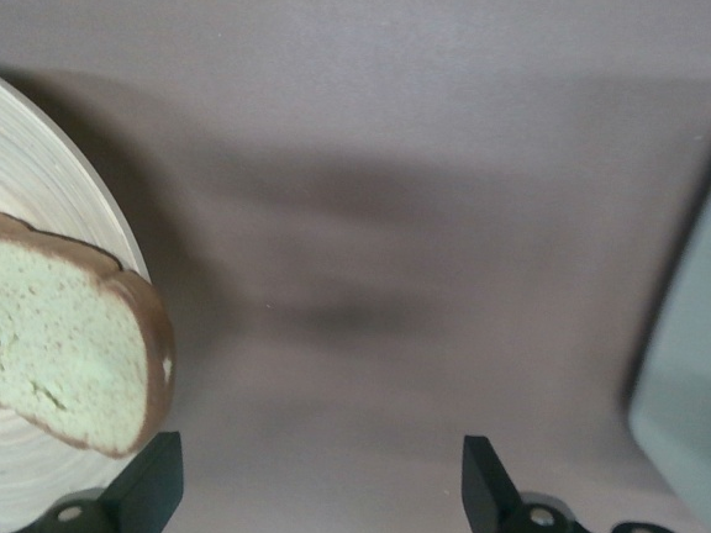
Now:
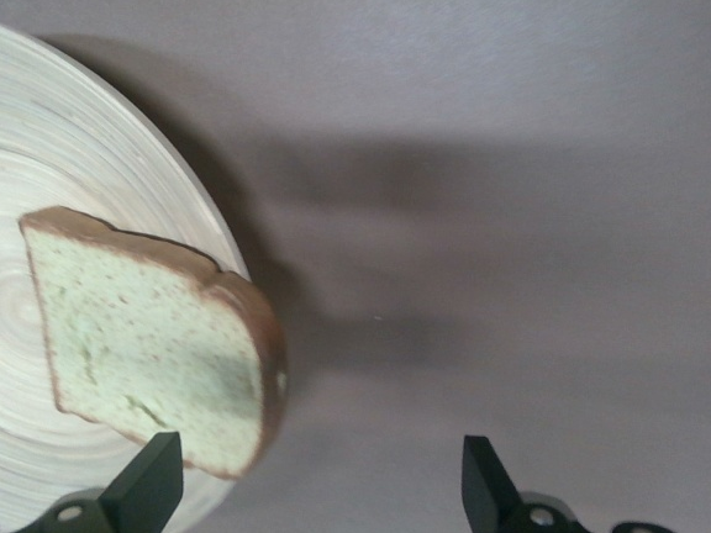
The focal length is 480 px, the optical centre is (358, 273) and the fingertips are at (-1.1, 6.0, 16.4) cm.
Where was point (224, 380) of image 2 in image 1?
[116, 364]
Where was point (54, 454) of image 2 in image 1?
out of view
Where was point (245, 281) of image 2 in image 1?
[139, 277]
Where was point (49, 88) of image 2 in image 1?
out of view
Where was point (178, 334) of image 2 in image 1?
[78, 323]
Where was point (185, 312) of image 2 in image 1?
[85, 303]
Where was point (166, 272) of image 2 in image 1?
[70, 266]
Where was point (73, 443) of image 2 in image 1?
out of view
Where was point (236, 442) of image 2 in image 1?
[125, 422]
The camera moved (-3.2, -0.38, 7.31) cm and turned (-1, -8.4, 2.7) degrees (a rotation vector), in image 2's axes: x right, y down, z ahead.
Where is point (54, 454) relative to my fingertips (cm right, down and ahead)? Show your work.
In image 1: out of view, so can't triangulate
Depth by eye ≈ 29.9 cm
Right of the camera ≈ -19.2 cm
Down from the camera ≈ 11.5 cm
From the fingertips = (right, down, depth) - fingertips = (-19.2, 11.5, 29.9) - (-1.1, 6.0, 16.4) = (-18.1, 5.5, 13.5) cm
Would closing now pinch that exact spot? no
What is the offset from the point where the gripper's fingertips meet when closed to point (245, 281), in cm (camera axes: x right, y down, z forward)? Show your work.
In image 1: (139, 277)
Lens distortion: small
Corrected for the turn = (139, 277) rotated by (1, 8.4, -2.7) degrees = (219, 277)
Disparity in x = 219 - 245 = -26 px
Pixels from centre = 219 - 358 = -139 px
Depth = (focal length * move right - pixels from centre * move ahead) / disparity = (480 * (-3.2) - (-139) * 7.31) / (-26) = (-1536 - (-1016.09)) / (-26) = -519.91 / (-26) = 20.0 cm
Right of the camera = (x - centre x) * depth / focal length = (245 - 358) * 20.0 / 480 = -4.7 cm
Down from the camera = (y - centre y) * depth / focal length = (281 - 273) * 20.0 / 480 = 0.3 cm
From the fingertips = (right, down, depth) - fingertips = (-4.7, 0.3, 20.0) - (-1.1, 6.0, 16.4) = (-3.6, -5.7, 3.6) cm
Would closing now pinch that exact spot? no
